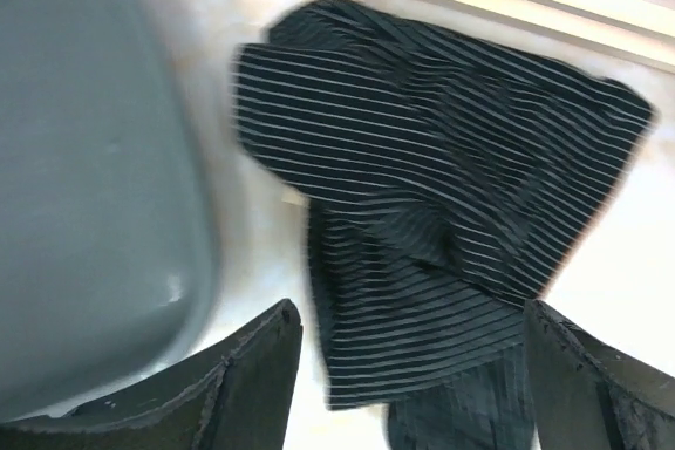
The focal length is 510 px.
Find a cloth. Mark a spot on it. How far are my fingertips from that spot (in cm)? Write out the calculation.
Where the fingertips would meet: pixel (411, 314), depth: about 14.9 cm
Cloth: pixel (449, 142), depth: about 23.4 cm
Ahead = object depth - fingertip depth = 23.4 - 14.9 = 8.5 cm
Right of the fingertips: about 1.7 cm
Down from the fingertips: about -6.8 cm
Distance = sqrt(ahead^2 + right^2 + down^2) = sqrt(8.5^2 + 1.7^2 + (-6.8)^2) = 11.0 cm
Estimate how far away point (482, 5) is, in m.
0.279
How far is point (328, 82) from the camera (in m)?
0.223
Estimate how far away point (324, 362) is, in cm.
27.5
